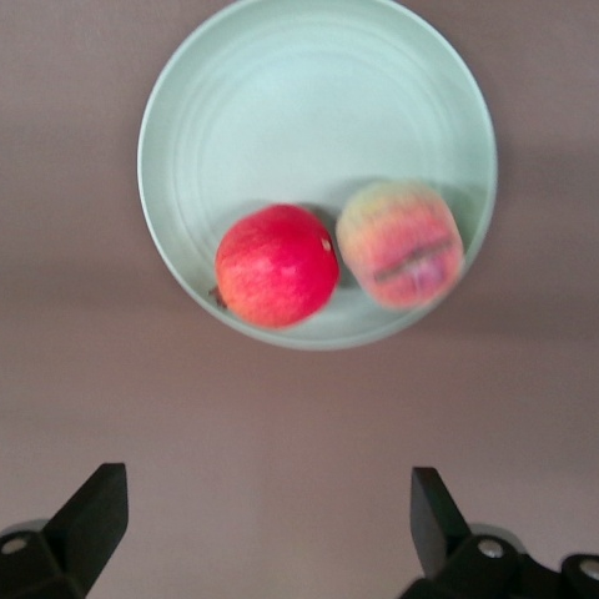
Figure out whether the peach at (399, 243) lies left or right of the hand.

Right

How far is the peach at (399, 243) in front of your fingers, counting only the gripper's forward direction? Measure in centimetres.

12.4cm

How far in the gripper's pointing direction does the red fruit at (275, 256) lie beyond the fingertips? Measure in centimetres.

13.1cm

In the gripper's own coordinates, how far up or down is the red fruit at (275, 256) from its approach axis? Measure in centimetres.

7.2cm up

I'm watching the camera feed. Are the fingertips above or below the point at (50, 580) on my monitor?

Above

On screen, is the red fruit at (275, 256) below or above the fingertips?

Above

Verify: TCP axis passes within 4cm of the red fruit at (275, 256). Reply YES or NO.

NO

